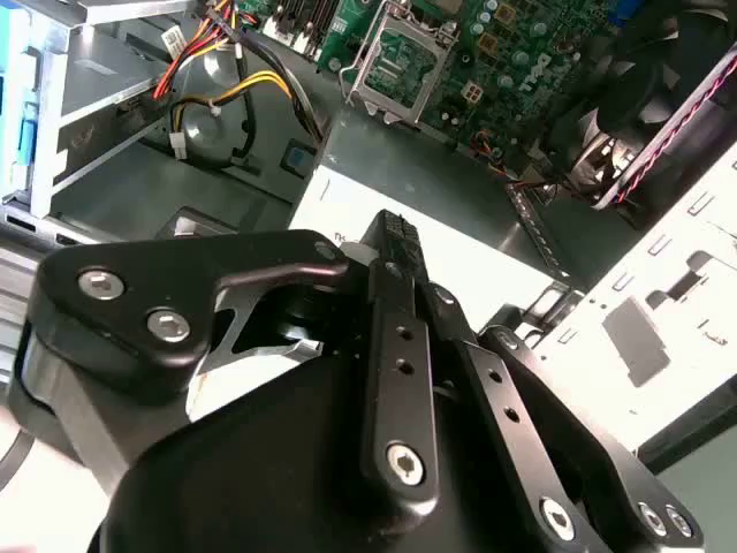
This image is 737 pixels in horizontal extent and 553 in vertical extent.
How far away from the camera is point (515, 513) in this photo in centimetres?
6.5

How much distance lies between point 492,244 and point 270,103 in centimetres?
20.3

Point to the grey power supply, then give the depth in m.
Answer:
(449,161), 0.309 m

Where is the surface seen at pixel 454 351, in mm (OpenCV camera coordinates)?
(19, 17, 100)

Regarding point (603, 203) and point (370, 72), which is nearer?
point (603, 203)

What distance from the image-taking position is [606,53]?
0.251m

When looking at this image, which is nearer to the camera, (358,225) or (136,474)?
(136,474)

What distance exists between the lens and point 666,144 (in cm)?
17.8

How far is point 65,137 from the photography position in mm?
210

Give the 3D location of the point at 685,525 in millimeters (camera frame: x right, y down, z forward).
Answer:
(58, 46, 83)

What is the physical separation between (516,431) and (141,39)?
340 millimetres

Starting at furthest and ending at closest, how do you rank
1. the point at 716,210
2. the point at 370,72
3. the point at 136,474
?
the point at 370,72 > the point at 716,210 > the point at 136,474

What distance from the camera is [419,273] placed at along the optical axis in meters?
0.135

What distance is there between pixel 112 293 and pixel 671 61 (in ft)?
0.820

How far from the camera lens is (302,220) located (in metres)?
0.213

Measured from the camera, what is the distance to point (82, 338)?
6.7 cm

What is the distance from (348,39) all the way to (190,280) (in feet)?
0.862

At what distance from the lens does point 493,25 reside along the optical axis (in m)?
0.287
